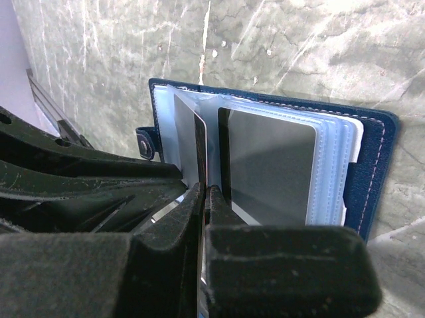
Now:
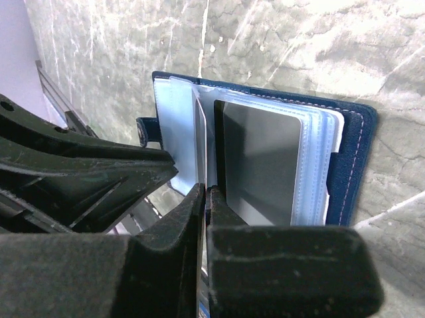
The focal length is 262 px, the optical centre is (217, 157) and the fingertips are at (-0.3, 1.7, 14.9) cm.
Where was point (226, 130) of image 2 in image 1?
[230, 140]
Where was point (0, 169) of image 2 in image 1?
out of view
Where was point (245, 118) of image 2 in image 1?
[253, 126]
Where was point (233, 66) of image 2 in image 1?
[237, 72]
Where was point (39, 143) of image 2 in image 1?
[38, 158]
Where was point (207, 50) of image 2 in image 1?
[209, 55]
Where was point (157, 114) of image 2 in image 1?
[155, 123]
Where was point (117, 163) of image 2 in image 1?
[123, 182]
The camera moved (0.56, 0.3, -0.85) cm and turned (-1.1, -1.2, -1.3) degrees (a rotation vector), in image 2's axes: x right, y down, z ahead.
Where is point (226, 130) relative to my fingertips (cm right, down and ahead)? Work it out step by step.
Same point in image 1: (230, 140)
Lens distortion: small, but the point shifts too little to triangulate reliably
Depth ≈ 14.8 cm
Right of the camera = (x - centre x) * depth / focal length = (226 - 217) * 14.8 / 262 = 0.5 cm
Down from the camera = (y - centre y) * depth / focal length = (130 - 157) * 14.8 / 262 = -1.5 cm
From the fingertips = (right, down, depth) - fingertips = (0.5, -1.5, 14.8) - (-0.3, 1.7, 14.9) = (0.8, -3.2, -0.1) cm
Between the fingers? no
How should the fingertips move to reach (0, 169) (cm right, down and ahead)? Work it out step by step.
Same point in image 1: out of view, so can't triangulate
Depth ≈ 14.0 cm
Right of the camera = (x - centre x) * depth / focal length = (0 - 217) * 14.0 / 262 = -11.6 cm
Down from the camera = (y - centre y) * depth / focal length = (169 - 157) * 14.0 / 262 = 0.6 cm
From the fingertips = (right, down, depth) - fingertips = (-11.6, 0.6, 14.0) - (-0.3, 1.7, 14.9) = (-11.3, -1.1, -0.9) cm
Between the fingers? no
